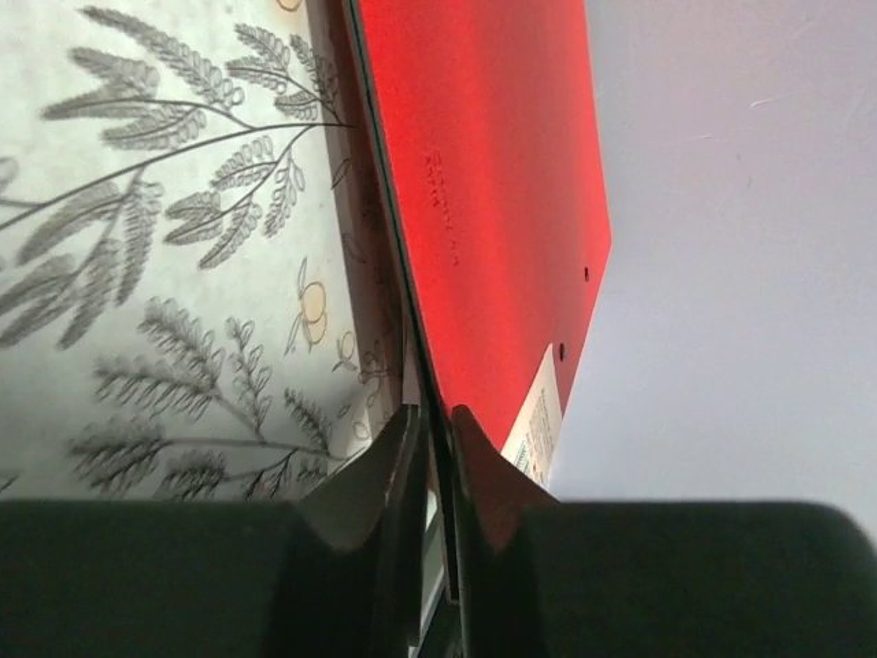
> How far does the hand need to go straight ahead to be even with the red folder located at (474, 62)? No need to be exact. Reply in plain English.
Along the tool axis, the red folder located at (474, 62) sits beyond the tool tip by 0.10 metres.
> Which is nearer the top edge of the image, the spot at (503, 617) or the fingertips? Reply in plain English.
The fingertips are closer to the top edge than the spot at (503, 617).
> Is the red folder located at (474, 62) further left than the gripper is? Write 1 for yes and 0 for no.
0
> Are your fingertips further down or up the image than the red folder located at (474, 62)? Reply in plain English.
In the image, the fingertips appear further down.
